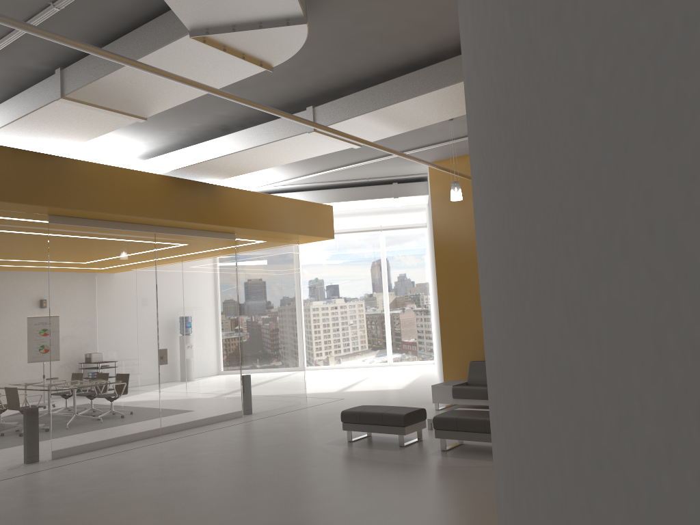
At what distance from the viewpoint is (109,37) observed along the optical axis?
19.4 feet

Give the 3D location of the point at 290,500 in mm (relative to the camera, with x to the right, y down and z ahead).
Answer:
(-553, 2196, 5603)

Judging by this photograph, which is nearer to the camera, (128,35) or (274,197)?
(128,35)

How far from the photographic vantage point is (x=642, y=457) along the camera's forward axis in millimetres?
979

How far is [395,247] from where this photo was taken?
64.6 ft

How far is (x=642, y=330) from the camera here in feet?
3.07

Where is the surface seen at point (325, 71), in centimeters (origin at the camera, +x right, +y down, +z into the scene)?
(-28, -222, 704)

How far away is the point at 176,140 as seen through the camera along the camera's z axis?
930 cm

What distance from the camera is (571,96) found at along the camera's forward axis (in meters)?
1.25

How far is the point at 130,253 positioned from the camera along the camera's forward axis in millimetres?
9275

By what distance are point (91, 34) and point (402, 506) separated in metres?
5.24

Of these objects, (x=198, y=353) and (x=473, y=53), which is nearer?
(x=473, y=53)

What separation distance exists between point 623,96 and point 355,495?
526cm

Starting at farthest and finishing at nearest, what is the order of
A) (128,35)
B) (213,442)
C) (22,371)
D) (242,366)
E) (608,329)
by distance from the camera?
1. (242,366)
2. (213,442)
3. (22,371)
4. (128,35)
5. (608,329)

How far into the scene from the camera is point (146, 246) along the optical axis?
31.2ft

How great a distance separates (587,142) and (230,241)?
1012cm

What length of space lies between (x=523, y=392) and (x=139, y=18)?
5083mm

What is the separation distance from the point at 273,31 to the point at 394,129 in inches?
117

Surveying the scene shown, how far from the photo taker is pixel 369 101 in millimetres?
7140

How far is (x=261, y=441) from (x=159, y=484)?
216 cm

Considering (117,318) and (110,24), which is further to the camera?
(117,318)

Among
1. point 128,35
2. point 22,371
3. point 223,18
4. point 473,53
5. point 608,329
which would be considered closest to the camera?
point 608,329

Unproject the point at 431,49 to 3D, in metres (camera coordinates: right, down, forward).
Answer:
(0.89, -2.32, 6.62)
